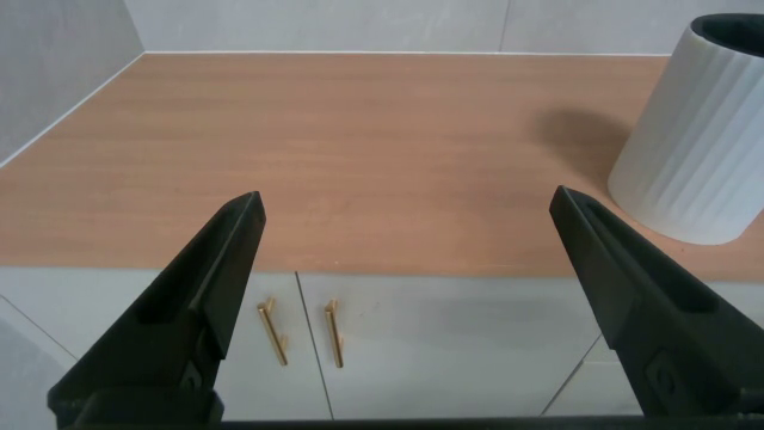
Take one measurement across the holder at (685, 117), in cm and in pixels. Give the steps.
Real span ≈ 20.8 cm
Edge pixels: (685, 29), (685, 241)
Span in pixels = 241 - 29 = 212 px
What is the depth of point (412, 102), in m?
0.63
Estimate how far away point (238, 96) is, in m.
0.65
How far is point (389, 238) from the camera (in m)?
0.41
